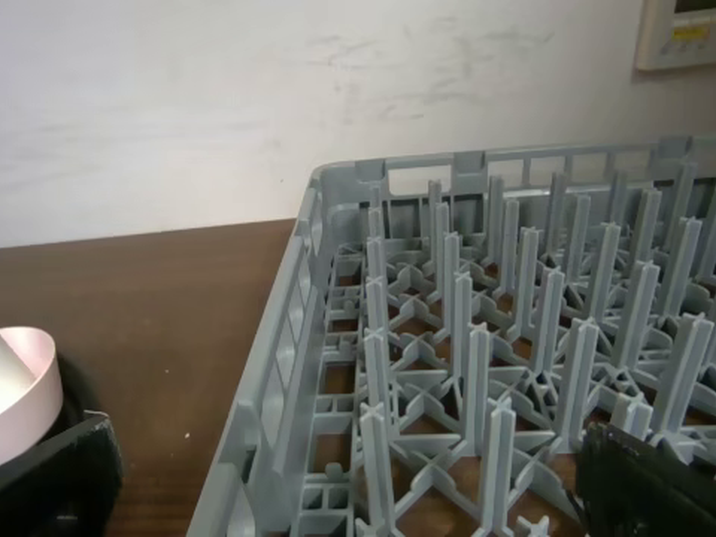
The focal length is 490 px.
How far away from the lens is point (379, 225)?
0.464m

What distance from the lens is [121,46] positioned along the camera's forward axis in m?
0.525

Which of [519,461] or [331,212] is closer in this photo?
[519,461]

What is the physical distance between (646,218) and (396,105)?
29.6cm

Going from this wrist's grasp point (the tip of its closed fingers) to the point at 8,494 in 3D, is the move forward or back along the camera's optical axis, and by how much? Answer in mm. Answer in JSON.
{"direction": "back", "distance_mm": 31}

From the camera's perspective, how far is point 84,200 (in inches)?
24.10

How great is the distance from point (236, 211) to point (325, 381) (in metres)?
0.344

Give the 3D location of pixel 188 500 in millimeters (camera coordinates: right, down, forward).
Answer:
(-100, 137, 282)

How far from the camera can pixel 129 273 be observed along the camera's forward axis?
1.770 feet

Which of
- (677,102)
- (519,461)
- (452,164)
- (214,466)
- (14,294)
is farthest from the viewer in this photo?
(677,102)

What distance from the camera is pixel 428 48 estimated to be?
0.531m

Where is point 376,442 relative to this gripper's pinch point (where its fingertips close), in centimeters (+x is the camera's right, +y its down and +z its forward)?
(1.0, 3.8, 10.9)

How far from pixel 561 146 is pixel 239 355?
0.345m

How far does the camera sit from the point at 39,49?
1.718 feet

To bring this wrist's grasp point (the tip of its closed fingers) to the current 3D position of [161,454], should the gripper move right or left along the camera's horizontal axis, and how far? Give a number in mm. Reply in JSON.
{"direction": "left", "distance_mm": 127}

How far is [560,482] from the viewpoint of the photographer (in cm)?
25.3

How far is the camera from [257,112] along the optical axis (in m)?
0.562

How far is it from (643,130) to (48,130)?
0.711 m

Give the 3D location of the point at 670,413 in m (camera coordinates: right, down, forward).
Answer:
(0.168, 0.078, 0.263)

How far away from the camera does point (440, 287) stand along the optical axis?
0.420m

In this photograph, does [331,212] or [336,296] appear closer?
[336,296]

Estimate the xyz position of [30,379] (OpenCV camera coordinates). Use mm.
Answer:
(-228, 77, 330)

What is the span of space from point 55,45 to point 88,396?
1.308 ft

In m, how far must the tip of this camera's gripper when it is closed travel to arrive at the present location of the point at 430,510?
0.187

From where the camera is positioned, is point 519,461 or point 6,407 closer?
point 519,461

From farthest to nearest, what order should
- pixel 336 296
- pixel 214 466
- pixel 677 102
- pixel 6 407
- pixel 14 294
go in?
pixel 677 102
pixel 14 294
pixel 336 296
pixel 6 407
pixel 214 466

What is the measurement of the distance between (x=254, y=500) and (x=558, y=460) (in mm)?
174
